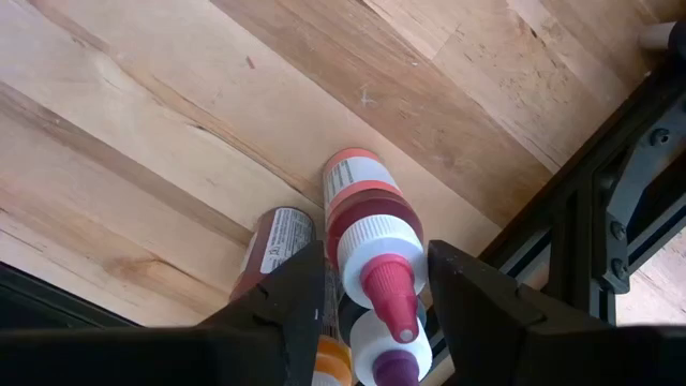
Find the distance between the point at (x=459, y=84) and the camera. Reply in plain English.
About 179 millimeters from the camera.

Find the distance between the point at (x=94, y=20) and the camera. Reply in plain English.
About 155 millimeters from the camera.

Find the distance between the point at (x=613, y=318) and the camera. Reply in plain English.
About 151 millimeters from the camera.

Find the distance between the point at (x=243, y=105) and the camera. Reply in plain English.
About 173 millimeters from the camera.

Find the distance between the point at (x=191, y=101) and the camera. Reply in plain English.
About 170 millimeters from the camera.

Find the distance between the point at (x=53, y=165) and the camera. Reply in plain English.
About 175 millimeters from the camera.

